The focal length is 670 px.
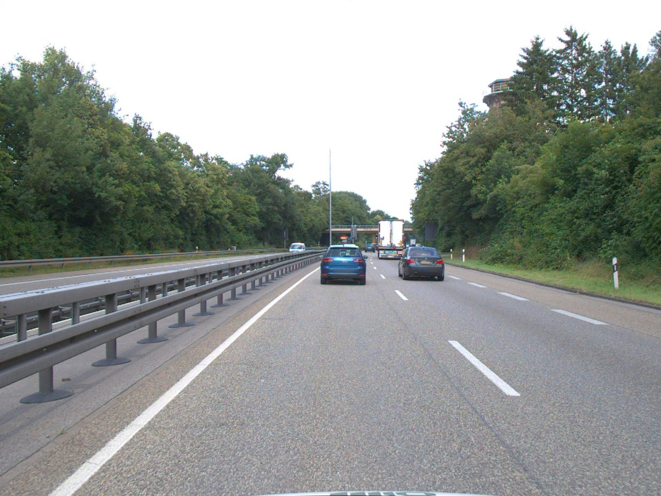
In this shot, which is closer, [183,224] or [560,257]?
[560,257]

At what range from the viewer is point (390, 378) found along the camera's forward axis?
769cm

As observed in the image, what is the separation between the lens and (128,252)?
56577mm

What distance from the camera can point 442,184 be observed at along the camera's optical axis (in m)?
63.6

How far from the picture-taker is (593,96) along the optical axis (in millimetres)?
60472

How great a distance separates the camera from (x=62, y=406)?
6.51 m

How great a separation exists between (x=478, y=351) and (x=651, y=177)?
17.0 metres

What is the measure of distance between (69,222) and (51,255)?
6839 millimetres

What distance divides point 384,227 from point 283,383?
60.9 metres

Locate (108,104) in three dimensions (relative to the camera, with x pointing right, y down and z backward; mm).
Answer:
(-17021, -10493, -51638)

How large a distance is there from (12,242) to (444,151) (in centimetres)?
4154

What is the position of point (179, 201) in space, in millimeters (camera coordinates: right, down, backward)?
(-15024, -4470, -67034)

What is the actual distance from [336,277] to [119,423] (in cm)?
1843

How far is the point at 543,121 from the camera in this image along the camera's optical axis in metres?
58.4

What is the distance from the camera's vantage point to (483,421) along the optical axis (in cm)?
592

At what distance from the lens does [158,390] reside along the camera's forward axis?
7.03 meters

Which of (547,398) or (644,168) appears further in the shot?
(644,168)

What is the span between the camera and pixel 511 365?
8.65m

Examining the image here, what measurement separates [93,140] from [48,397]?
4271 centimetres

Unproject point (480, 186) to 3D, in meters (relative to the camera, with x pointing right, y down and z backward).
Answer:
(12.41, -4.85, -54.78)

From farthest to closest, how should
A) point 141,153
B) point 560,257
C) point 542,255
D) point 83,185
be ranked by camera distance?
1. point 141,153
2. point 83,185
3. point 542,255
4. point 560,257

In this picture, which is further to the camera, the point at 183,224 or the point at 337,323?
the point at 183,224

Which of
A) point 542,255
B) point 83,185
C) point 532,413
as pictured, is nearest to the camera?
point 532,413
